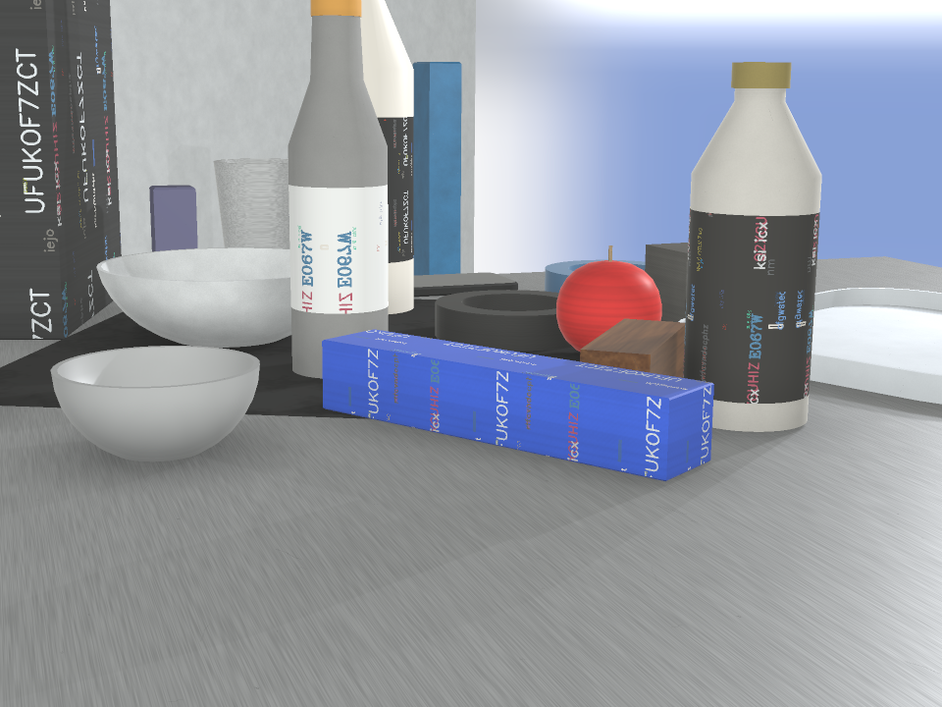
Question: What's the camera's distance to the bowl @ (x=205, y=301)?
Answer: Estimated at 33.2 inches.

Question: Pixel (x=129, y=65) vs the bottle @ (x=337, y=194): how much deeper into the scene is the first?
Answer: Depth difference is 128.1 inches.

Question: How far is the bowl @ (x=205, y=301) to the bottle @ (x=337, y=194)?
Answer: It's about 4.9 inches.

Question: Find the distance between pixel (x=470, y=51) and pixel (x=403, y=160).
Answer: About 197.9 inches apart.

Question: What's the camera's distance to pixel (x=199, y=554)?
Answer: Close to 20.1 inches.

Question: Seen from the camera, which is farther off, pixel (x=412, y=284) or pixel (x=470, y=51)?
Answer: Pixel (x=470, y=51), it's more distant.

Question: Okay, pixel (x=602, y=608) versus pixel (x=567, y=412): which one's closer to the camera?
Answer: Pixel (x=602, y=608) is closest.

